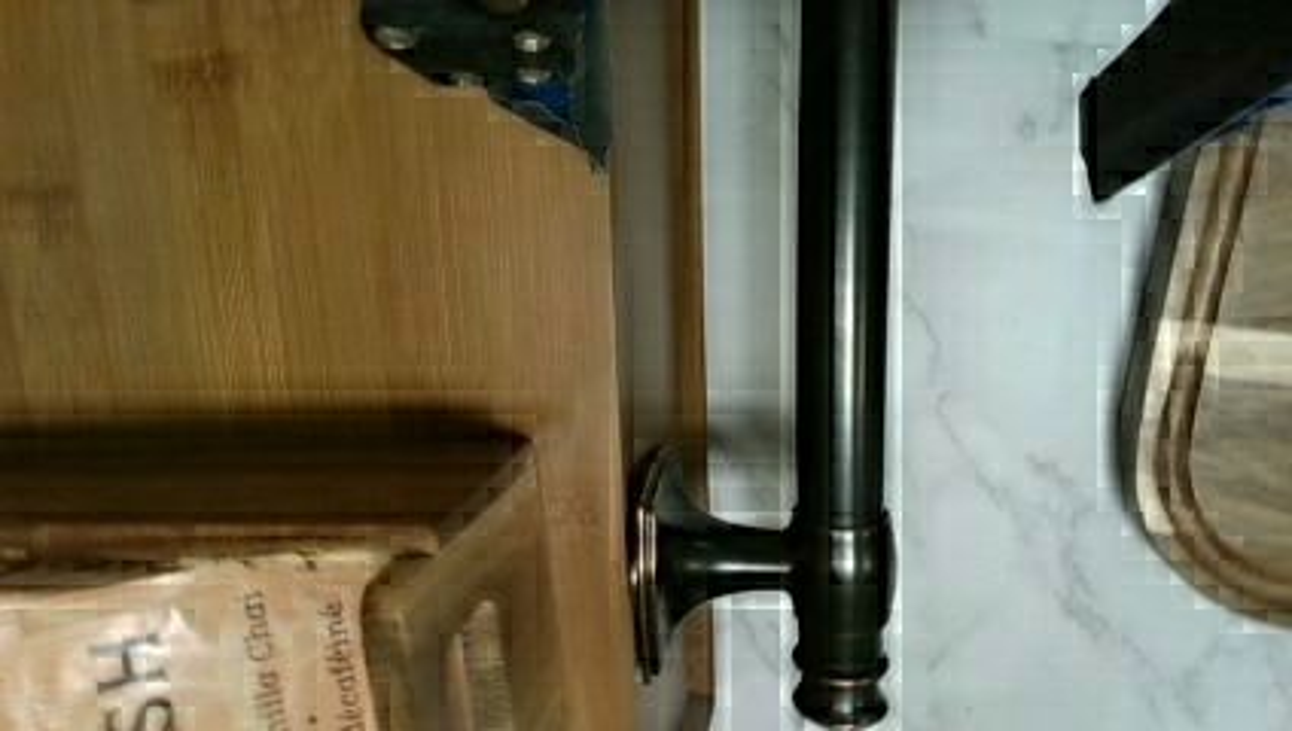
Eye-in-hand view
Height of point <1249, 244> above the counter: 1.6 centimeters.
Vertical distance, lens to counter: 29.9 centimeters.
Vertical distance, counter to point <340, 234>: 12.7 centimeters.
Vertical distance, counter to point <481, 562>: 15.8 centimeters.
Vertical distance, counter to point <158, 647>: 17.5 centimeters.
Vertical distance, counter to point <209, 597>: 17.1 centimeters.
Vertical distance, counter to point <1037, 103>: 0.0 centimeters.
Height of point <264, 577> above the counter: 17.0 centimeters.
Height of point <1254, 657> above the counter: 0.0 centimeters.
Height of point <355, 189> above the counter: 12.7 centimeters.
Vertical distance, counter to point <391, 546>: 17.4 centimeters.
